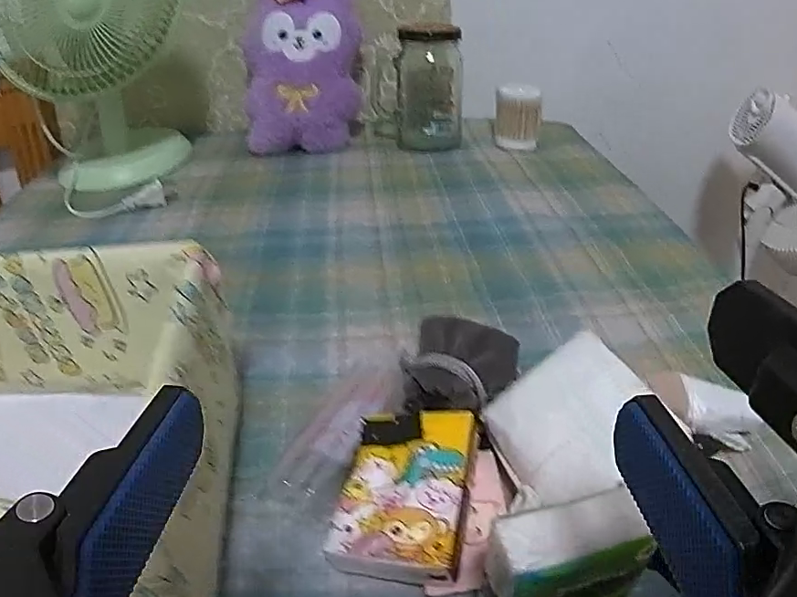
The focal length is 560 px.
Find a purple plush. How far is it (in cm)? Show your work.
Pixel: (299, 47)
Edge pixels: (247, 65), (354, 61)
Span in pixels = √((354 − 247)² + (65 − 61)²) = 107 px
Physical span ≈ 12.6 cm
Depth = focal length × physical span / span in pixels = 560 × 12.6 / 107 = 65.9 cm
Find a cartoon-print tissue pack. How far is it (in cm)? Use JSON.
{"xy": [401, 500], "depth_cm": 20.4}
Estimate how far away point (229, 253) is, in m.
0.439
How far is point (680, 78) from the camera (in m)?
0.755
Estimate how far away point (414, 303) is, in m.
0.378
